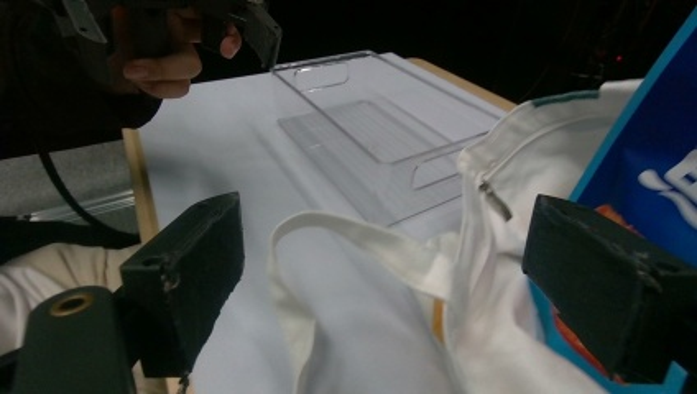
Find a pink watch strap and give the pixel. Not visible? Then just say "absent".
absent

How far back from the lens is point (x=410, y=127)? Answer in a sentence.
As far as I can tell, point (x=410, y=127) is 50.1 cm from the camera.

